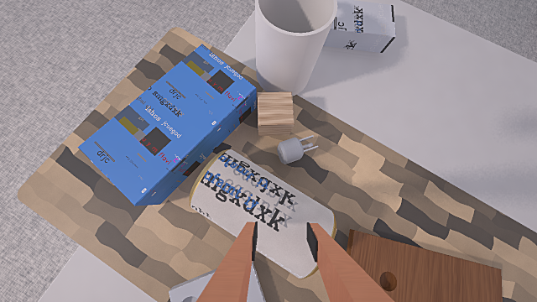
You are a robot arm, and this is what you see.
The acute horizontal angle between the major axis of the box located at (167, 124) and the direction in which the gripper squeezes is 50 degrees.
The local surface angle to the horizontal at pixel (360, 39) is 90 degrees.
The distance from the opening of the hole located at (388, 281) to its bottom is 0.4 in.
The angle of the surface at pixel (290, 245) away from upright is 71 degrees.
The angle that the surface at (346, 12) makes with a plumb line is 90 degrees.
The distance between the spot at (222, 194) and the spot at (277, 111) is 4.0 in.
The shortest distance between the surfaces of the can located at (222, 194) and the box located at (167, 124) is 0.8 in.
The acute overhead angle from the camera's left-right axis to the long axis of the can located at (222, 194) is 31 degrees.
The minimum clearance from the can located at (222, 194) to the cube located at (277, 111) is 1.4 in.
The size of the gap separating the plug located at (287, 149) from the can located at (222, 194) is 0.8 in.
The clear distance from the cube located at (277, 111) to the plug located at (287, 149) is 0.4 in.
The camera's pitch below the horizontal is 76 degrees.
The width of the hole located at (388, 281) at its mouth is 0.7 in.
